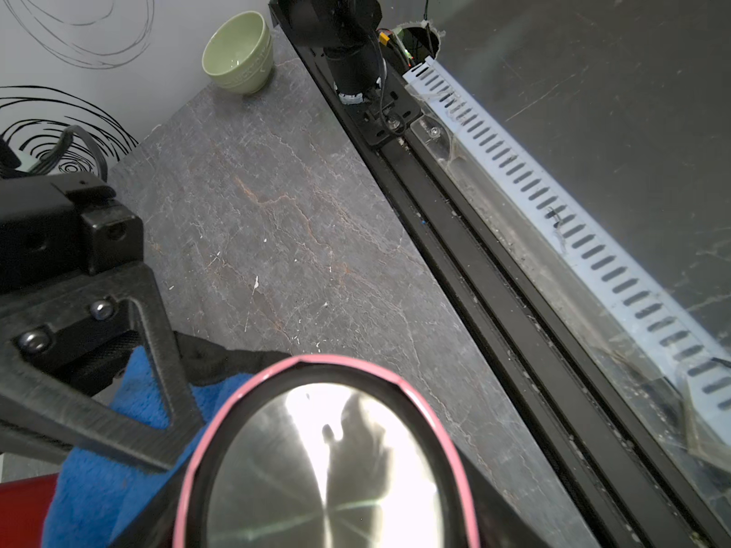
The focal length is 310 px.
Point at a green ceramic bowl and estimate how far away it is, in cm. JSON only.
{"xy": [246, 71], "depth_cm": 45.5}
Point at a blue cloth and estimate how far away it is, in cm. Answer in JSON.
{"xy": [103, 489], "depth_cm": 9.2}
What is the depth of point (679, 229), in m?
0.242
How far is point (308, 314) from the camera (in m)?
0.352
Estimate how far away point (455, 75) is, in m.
0.365
